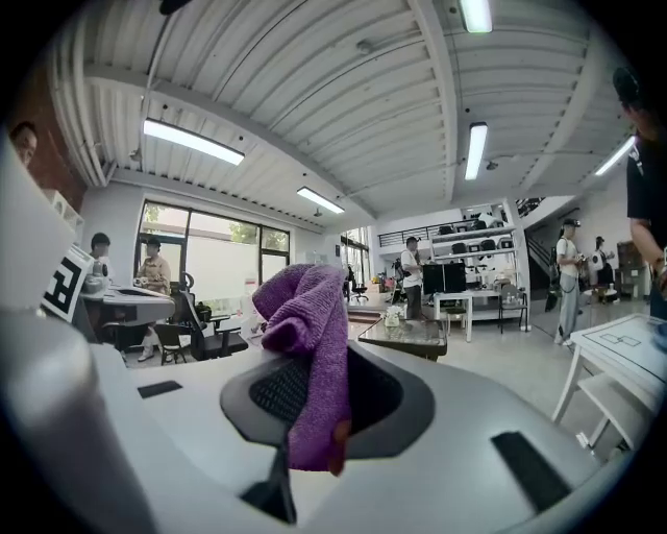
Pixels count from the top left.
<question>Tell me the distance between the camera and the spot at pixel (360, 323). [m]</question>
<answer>about 3.66m</answer>
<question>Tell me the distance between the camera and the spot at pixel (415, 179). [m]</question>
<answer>about 2.70m</answer>
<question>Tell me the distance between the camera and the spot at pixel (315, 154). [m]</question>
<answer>about 2.08m</answer>
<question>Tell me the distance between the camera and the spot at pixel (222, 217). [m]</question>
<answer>about 3.15m</answer>
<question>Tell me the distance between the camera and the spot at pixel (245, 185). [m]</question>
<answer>about 2.62m</answer>
